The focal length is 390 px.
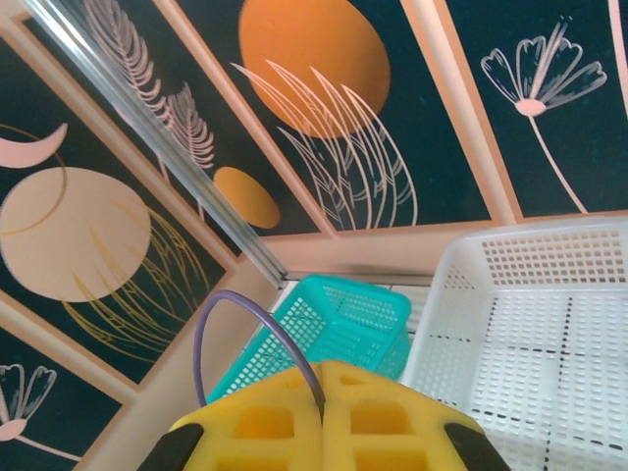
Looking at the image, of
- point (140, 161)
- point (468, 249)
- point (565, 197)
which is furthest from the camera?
point (140, 161)

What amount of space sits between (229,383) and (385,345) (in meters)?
0.29

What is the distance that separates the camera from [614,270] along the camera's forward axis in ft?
1.62

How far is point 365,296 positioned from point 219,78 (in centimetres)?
42.7

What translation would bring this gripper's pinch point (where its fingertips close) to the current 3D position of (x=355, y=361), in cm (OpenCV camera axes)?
(7.0, 17.5, 57.0)

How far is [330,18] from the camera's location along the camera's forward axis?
18.26 inches

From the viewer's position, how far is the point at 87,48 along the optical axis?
2.343 feet

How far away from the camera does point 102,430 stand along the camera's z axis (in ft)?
2.40

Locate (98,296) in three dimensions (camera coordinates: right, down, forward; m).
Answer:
(-0.413, 0.110, 0.739)

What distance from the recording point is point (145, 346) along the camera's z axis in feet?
2.61

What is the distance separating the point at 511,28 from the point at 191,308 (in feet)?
2.53

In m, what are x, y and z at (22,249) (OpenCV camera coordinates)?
(-0.499, 0.017, 0.656)

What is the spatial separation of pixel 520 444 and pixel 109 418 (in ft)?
2.32

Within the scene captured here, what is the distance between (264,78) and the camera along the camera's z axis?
583 mm

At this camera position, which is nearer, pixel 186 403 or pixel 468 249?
pixel 468 249

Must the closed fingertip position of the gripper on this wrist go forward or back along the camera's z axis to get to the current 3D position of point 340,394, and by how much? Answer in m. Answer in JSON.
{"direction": "back", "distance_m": 0.020}

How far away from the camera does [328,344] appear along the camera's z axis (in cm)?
72.3

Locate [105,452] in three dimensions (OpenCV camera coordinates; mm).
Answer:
(-397, 406, 731)

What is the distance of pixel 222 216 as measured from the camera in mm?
918

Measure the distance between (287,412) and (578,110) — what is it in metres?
0.47

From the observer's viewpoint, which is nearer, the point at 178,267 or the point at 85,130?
the point at 85,130

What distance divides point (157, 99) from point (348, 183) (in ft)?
1.36

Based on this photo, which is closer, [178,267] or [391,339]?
[391,339]

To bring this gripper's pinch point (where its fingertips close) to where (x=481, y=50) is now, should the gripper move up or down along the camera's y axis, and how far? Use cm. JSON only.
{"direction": "up", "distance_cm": 23.6}

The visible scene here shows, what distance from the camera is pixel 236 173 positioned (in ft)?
2.65

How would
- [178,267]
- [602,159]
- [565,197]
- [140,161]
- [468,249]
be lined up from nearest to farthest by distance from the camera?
[602,159] → [565,197] → [468,249] → [140,161] → [178,267]

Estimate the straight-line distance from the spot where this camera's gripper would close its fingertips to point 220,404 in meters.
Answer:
0.03
